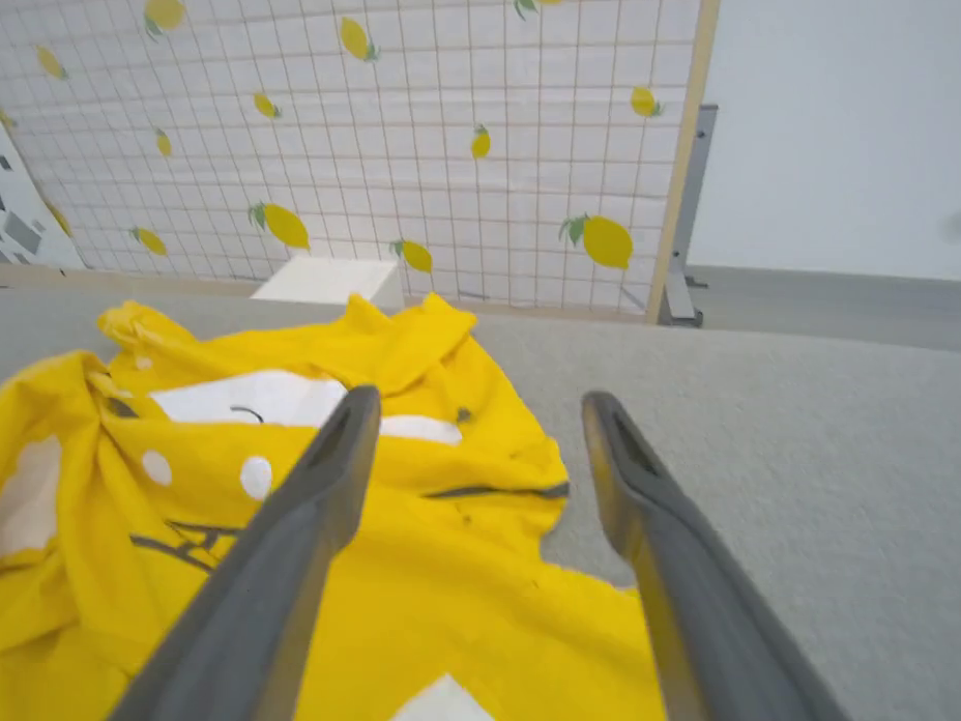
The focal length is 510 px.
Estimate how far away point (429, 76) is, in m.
0.730
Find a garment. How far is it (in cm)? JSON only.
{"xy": [127, 456], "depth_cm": 24.3}
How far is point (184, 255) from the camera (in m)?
1.058
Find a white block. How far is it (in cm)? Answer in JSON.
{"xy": [312, 280], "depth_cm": 91.6}
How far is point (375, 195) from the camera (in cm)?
86.8
